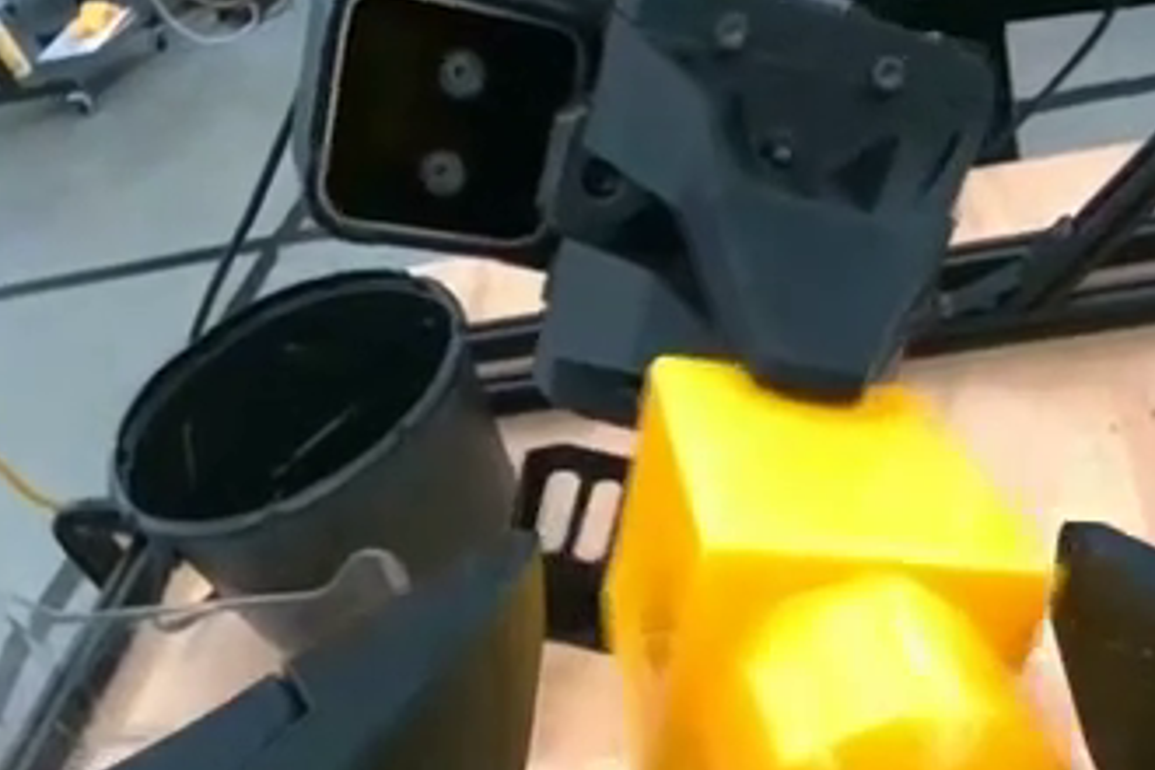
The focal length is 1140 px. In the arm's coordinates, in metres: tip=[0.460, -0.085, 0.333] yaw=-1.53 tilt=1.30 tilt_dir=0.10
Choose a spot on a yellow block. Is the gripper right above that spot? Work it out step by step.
Yellow block: pixel (820, 600)
Going straight down, the gripper lands at: (792, 562)
Offset right in the image: about 0.004 m
Offset up in the image: about -0.011 m
Image right, in the arm's axes = (cos(yaw), sin(yaw)) = (cos(-1.53), sin(-1.53)) = (0.041, -0.999)
Image up, in the arm's axes = (-sin(yaw), cos(yaw)) = (0.999, 0.041)
Move = offset right * image right + offset up * image up = 0.004 * (0.041, -0.999) + (-0.011) * (0.999, 0.041) = (-0.011, -0.004) m
New position = tip + move = (0.460, -0.085) + (-0.011, -0.004) = (0.449, -0.089) m
Distance to move = sqrt((-0.011)^2 + (-0.004)^2) = 0.012 m
Lined up (within 0.02 m)? 0.012 < 0.02, so yes
